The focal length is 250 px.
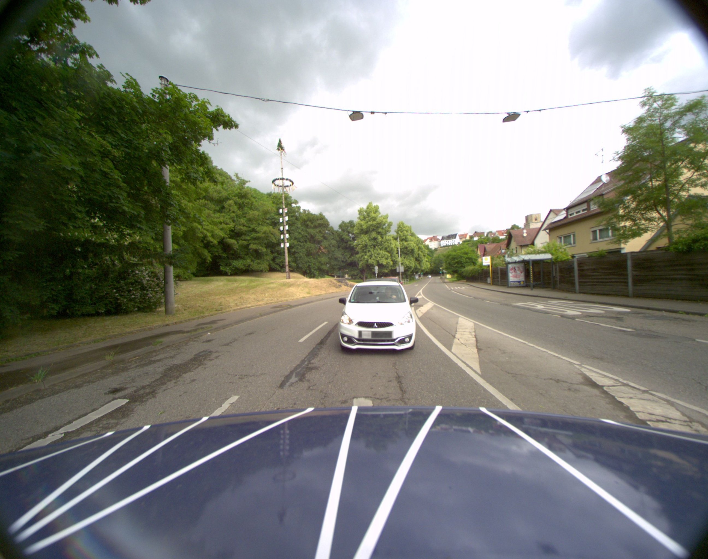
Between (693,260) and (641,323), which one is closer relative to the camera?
(641,323)

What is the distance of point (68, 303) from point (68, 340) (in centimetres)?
111

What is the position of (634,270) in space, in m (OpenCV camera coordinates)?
(12.53, -0.52, 11.16)

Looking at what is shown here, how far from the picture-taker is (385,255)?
43.4 metres

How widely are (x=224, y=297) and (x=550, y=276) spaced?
77.8ft

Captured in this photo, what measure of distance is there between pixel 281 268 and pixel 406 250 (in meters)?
29.5

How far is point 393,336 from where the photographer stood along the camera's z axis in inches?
188

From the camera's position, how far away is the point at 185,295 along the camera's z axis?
16611mm

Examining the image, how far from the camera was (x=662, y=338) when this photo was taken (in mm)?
6002

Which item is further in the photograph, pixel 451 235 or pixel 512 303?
pixel 451 235

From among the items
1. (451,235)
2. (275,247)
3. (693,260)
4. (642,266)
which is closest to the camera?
(693,260)

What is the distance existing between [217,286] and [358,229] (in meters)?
31.0

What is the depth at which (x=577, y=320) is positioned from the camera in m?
8.67

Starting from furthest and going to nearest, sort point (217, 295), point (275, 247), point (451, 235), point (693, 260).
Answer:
1. point (275, 247)
2. point (451, 235)
3. point (217, 295)
4. point (693, 260)

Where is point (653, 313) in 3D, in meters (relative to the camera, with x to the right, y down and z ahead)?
(10.34, 1.08, 8.62)

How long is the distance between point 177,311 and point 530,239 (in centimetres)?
5568

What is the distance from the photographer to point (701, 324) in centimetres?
700

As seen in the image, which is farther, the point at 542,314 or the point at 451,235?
the point at 451,235

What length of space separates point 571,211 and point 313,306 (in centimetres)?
3065

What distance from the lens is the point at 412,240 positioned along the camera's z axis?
61.1 m

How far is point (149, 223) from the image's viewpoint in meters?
6.89

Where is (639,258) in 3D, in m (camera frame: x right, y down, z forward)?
(12.49, -1.03, 10.95)

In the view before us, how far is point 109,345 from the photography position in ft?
21.9
